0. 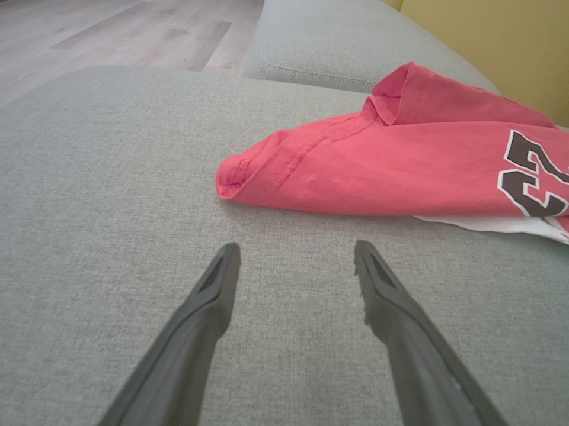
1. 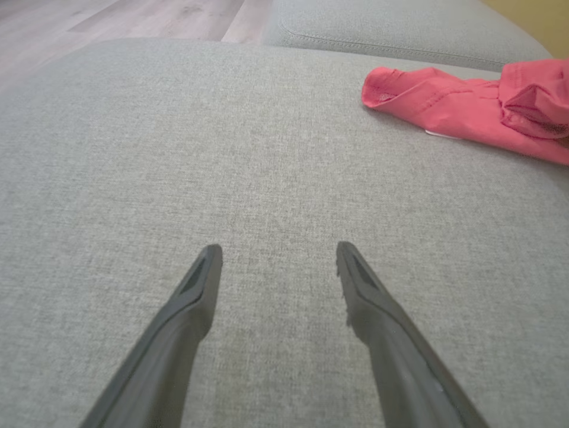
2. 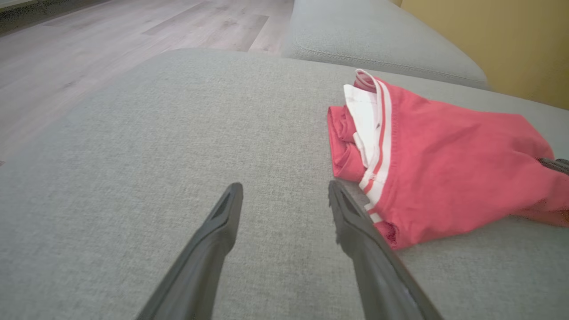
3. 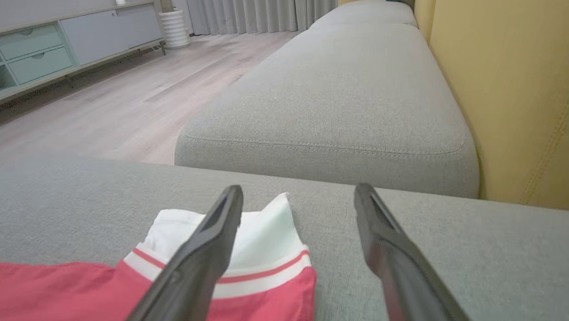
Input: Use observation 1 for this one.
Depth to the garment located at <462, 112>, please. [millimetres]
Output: Depth: 195 mm.
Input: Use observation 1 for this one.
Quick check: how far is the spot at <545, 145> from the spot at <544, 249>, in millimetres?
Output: Approximately 81 mm.
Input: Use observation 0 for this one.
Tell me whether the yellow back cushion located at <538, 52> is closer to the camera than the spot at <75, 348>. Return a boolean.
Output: false
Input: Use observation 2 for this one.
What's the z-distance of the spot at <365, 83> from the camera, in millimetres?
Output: Close to 217 mm.
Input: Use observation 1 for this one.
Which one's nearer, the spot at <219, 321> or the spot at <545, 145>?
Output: The nearer one is the spot at <219, 321>.
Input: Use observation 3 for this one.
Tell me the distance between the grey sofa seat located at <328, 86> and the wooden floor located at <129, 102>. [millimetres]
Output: Roughly 1620 mm in a straight line.
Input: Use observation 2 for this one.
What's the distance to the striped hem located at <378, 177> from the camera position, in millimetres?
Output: 156 mm from the camera.
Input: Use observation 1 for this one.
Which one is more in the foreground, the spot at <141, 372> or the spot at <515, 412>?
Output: The spot at <141, 372> is in front.
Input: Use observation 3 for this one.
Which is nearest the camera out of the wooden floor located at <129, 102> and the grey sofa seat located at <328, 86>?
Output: The grey sofa seat, I think.
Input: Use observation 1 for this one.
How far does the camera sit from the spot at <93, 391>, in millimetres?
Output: Looks like 95 mm.
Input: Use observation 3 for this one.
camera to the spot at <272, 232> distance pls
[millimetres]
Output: Approximately 207 mm.
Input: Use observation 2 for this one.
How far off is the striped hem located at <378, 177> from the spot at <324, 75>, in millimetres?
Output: It comes to 213 mm.
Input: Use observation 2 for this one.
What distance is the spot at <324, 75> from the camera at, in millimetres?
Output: Roughly 315 mm.
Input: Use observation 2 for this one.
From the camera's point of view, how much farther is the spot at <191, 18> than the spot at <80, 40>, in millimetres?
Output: The gap is 484 mm.
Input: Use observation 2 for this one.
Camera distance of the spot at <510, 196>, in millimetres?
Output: That's 145 mm.
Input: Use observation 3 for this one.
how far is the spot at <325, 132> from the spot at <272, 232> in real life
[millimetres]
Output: I'd say 289 mm.
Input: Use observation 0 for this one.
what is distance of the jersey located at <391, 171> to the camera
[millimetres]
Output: The camera is 196 mm from the jersey located at <391, 171>.
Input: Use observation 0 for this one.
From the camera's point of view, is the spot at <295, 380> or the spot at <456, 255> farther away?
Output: The spot at <456, 255>, by depth.
